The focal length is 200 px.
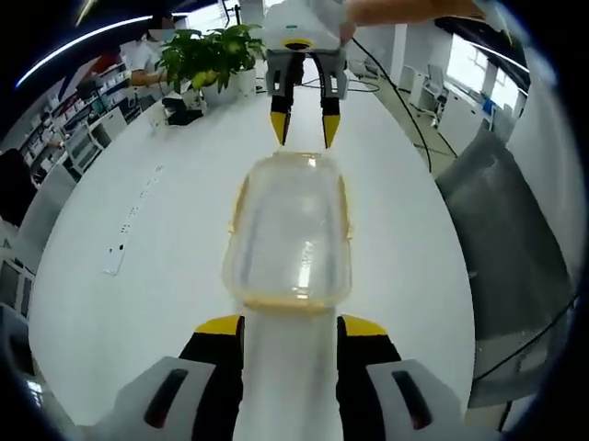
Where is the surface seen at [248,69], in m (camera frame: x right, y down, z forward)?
(-0.137, -0.511, 0.462)

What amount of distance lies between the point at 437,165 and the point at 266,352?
224.9 centimetres

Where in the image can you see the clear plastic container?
(287, 230)

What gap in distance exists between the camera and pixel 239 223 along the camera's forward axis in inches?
10.57

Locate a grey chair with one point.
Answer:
(502,239)

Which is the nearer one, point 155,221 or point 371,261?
point 371,261

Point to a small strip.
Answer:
[115, 260]

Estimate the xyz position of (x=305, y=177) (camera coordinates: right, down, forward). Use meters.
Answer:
(0.023, -0.083, 0.315)

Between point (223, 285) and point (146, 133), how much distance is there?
26.66 inches

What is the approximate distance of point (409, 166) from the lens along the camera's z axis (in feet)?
1.10

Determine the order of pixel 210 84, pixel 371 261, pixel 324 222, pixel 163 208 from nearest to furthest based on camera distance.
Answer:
pixel 371 261 → pixel 324 222 → pixel 163 208 → pixel 210 84

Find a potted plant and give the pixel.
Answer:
[212,50]

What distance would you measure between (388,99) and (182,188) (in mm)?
3527

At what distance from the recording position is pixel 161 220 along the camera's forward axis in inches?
10.92

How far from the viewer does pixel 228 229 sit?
0.27 meters

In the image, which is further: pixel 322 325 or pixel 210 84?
pixel 210 84

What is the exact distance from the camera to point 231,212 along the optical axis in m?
0.28

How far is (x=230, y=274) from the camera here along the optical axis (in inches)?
8.98

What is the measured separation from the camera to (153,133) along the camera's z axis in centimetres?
49.1

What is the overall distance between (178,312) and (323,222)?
0.23 m

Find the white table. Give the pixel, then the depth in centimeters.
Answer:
(138, 276), 22.3 centimeters

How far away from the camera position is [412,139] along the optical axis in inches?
68.69
